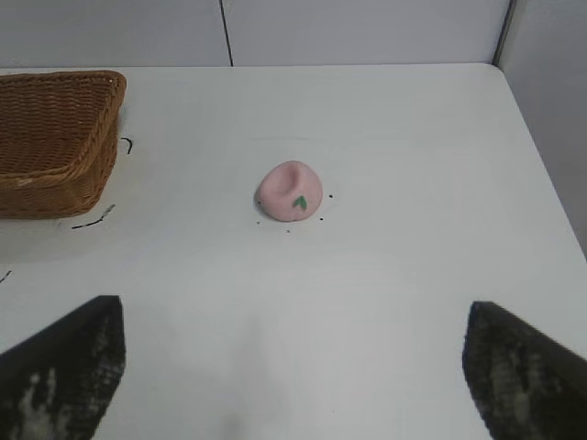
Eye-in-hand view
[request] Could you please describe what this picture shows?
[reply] A pink, peach-like object with a small green leaf mark sits on a white surface, with part of a brown woven basket at the left and dark, blurry gripper parts in the lower corners.
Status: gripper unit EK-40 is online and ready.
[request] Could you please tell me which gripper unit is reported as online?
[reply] EK-40
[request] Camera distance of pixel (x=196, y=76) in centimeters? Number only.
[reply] 69.5
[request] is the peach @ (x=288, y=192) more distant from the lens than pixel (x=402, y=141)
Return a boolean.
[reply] False
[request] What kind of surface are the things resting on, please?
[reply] A plain white tabletop
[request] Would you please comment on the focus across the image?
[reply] The middle of the scene is fairly clear, while the dark shapes in the lower corners are blurry.
